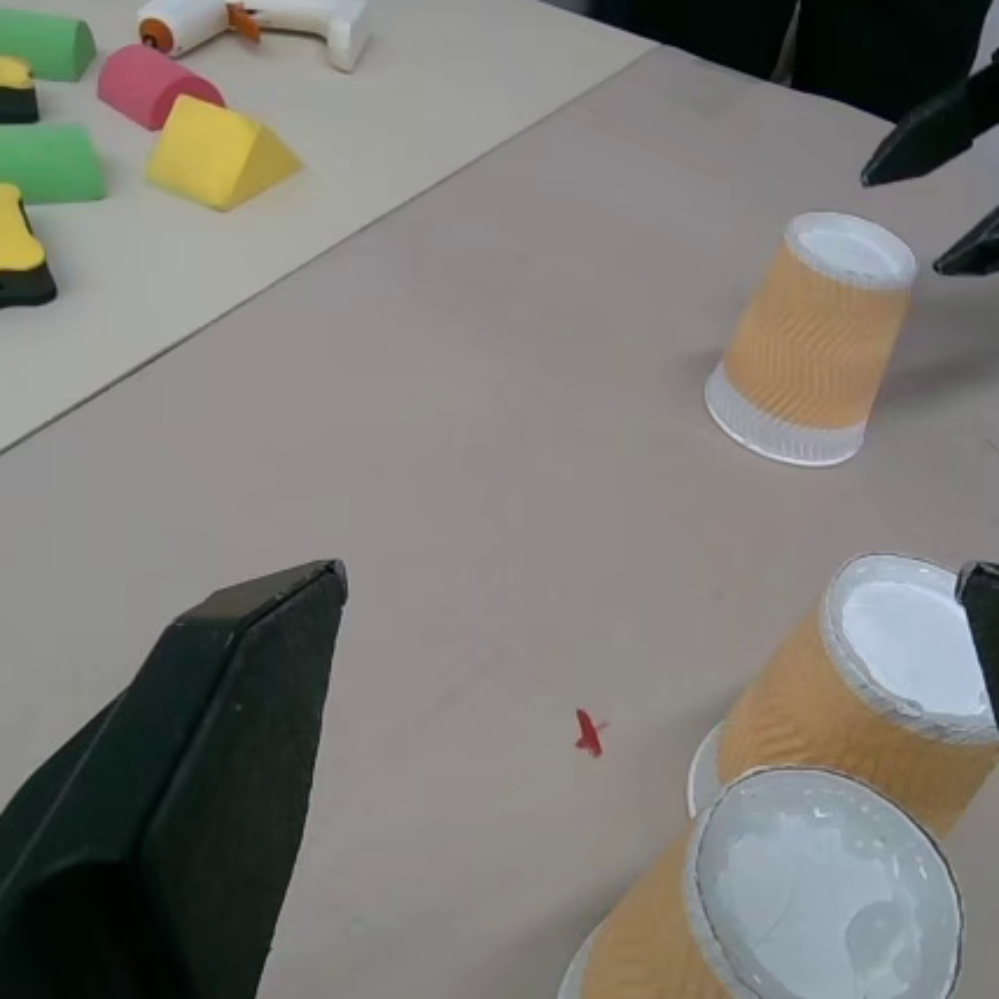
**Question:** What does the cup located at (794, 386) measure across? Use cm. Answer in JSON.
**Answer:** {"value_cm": 6.1}

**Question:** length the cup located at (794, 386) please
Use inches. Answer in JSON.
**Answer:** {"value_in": 3.9}

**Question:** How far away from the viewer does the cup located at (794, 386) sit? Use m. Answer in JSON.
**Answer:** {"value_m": 0.365}

